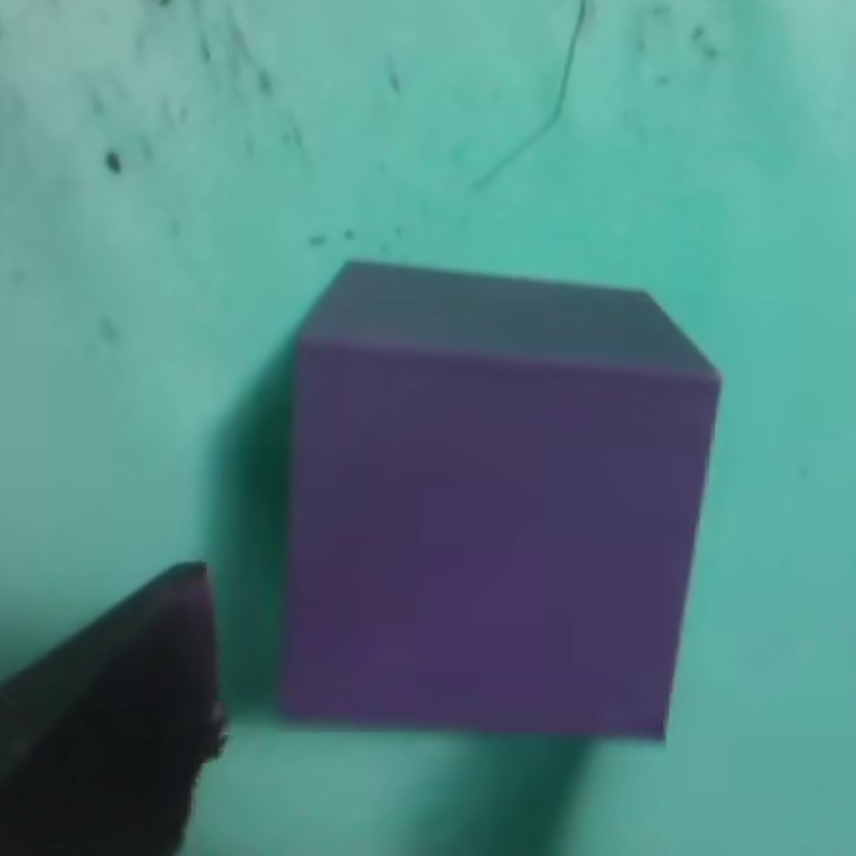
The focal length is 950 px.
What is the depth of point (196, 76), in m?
0.16
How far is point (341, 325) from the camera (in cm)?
12.3
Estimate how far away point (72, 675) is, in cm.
8.7
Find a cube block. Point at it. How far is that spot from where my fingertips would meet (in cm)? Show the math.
Where the fingertips would meet: pixel (538, 556), depth ≈ 12.1 cm
Cube block: pixel (485, 540), depth ≈ 12.5 cm
Forward = object depth - fingertip depth = 12.5 - 12.1 = 0.4 cm
Right of the fingertips ≈ -0.7 cm
Down from the fingertips ≈ -0.1 cm
Total distance = sqrt(forward^2 + right^2 + down^2) = sqrt(0.4^2 + (-0.7)^2 + (-0.1)^2) = 0.8 cm
